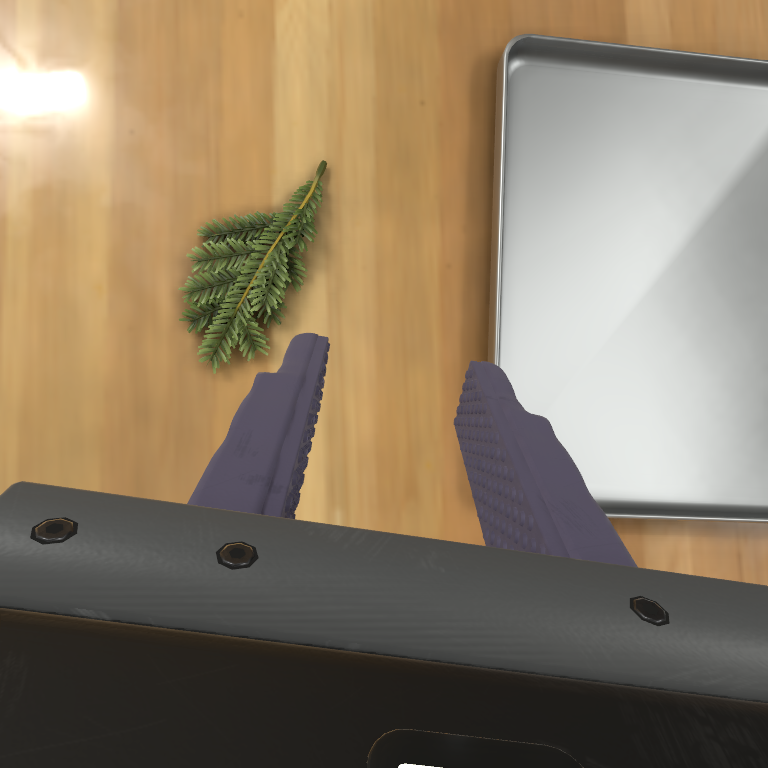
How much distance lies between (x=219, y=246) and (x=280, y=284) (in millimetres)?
38

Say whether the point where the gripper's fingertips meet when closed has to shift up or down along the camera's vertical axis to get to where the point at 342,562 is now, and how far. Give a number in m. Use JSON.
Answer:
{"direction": "down", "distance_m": 0.022}

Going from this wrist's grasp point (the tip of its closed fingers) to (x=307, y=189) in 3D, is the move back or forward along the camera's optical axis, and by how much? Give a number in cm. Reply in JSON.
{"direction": "forward", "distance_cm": 12.0}

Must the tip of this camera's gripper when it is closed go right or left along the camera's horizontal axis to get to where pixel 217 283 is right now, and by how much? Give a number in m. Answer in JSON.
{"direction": "left", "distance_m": 0.089}

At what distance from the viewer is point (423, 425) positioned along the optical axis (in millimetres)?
309

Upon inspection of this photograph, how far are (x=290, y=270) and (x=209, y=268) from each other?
41 millimetres

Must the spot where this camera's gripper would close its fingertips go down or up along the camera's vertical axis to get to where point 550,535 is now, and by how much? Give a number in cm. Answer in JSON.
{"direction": "down", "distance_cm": 2.7}

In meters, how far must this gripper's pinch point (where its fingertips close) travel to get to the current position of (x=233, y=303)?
0.14

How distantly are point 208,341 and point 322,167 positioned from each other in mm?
112

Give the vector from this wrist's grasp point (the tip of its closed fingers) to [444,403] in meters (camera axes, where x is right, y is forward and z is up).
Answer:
(0.030, 0.125, -0.011)

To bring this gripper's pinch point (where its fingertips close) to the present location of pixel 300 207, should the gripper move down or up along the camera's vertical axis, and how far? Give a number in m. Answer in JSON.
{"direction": "up", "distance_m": 0.092}

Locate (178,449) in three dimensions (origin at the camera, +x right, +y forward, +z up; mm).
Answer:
(-106, 296, -34)

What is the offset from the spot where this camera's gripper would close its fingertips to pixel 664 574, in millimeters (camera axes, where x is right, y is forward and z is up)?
(35, -108, -26)

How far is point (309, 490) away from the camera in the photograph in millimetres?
301

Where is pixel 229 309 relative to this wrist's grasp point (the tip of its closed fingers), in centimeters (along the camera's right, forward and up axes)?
(-8.2, 10.7, 3.8)

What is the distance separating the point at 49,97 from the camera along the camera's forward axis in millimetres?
303

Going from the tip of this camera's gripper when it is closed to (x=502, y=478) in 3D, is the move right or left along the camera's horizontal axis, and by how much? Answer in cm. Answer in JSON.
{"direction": "right", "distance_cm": 2.3}

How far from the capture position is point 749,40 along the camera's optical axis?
34.6 cm

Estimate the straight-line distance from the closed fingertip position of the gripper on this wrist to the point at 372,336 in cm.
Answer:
12.7

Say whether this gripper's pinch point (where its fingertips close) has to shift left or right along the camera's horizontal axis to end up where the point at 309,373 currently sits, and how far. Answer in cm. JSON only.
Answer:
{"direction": "left", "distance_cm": 2.3}
